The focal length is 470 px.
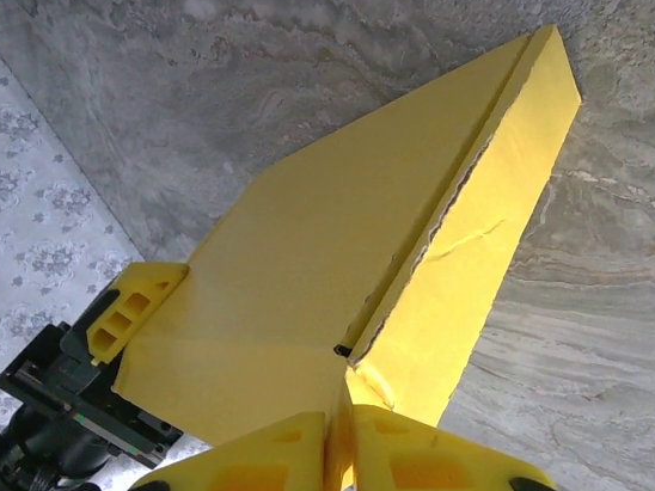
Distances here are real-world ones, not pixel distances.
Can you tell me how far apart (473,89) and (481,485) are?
0.128 metres

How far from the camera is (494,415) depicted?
0.299 metres

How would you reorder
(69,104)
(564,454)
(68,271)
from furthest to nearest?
1. (68,271)
2. (69,104)
3. (564,454)

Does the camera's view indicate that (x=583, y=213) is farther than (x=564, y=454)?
No

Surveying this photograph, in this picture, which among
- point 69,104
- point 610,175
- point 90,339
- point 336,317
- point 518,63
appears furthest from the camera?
point 69,104

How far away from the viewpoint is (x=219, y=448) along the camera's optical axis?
0.073m

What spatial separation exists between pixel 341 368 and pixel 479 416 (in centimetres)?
25.4

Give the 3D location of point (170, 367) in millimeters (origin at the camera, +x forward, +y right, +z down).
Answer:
(183, -62, 48)

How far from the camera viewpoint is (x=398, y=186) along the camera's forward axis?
0.455 ft

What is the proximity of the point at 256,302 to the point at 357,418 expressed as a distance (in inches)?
2.89

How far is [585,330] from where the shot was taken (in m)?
0.213

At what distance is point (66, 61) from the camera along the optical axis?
46.3 cm

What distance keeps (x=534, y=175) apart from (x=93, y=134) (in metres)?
0.511

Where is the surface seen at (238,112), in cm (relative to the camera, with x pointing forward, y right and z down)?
(30.8, -5.8, -8.7)

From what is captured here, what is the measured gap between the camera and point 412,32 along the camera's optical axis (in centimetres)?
19.2

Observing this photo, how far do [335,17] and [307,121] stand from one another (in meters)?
0.064

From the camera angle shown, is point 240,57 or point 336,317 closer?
point 336,317

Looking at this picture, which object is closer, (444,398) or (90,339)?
(444,398)

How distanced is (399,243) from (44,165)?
0.672 m

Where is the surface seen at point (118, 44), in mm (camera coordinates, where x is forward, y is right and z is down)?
(369, -164, -158)

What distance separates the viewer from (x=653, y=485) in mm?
236

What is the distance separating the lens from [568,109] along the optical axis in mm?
153

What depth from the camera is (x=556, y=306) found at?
0.217 m
